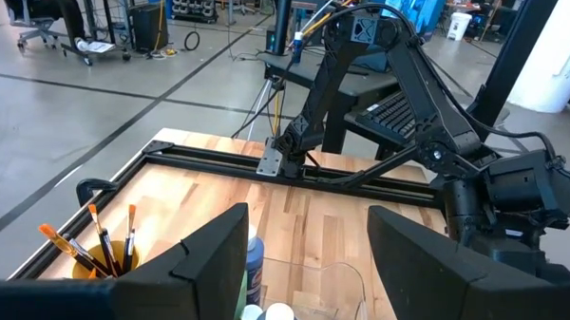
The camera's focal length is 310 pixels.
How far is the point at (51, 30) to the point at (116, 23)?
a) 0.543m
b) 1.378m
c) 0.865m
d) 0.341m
c
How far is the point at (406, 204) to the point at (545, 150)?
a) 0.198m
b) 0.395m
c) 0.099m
b
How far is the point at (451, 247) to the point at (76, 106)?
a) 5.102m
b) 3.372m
b
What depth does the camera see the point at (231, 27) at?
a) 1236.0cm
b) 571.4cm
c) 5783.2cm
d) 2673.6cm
b
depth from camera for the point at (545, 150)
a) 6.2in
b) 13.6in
b
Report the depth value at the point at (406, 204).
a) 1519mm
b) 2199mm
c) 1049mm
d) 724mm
d
